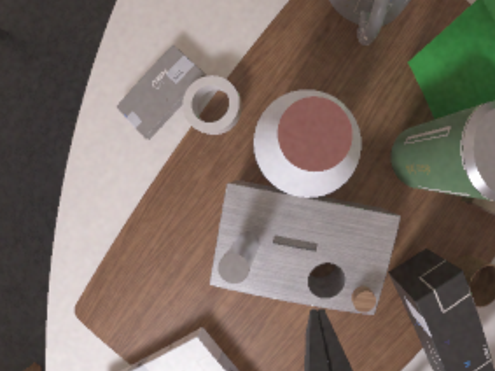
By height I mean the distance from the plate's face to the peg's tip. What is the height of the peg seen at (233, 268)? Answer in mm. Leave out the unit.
64

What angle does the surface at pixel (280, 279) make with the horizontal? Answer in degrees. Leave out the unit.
0

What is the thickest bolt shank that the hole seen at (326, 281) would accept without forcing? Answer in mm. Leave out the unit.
28

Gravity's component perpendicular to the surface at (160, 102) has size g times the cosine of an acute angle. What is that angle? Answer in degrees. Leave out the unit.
1

